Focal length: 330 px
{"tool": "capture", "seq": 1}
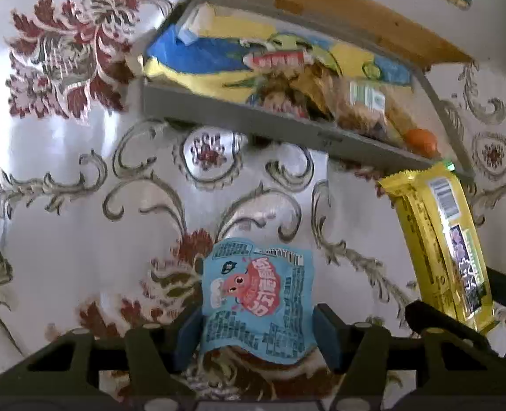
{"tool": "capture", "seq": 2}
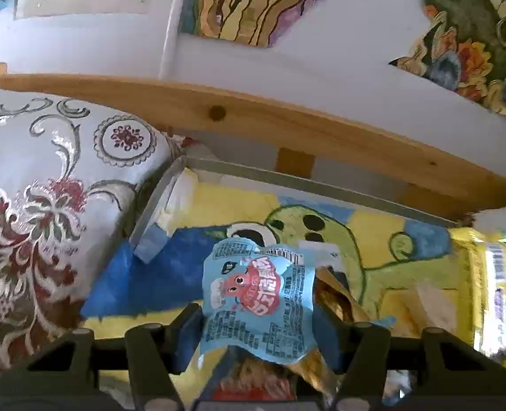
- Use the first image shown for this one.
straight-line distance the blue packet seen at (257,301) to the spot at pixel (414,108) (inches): 13
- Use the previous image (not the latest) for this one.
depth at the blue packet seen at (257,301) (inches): 5
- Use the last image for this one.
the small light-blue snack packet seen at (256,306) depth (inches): 5
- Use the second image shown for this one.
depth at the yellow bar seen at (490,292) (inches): 6
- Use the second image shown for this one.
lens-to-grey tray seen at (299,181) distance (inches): 14
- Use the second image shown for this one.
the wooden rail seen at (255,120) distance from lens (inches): 15
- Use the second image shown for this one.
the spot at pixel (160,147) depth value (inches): 14
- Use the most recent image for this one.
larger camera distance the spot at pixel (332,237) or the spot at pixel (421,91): spot at pixel (421,91)
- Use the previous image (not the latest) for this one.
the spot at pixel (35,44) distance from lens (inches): 9
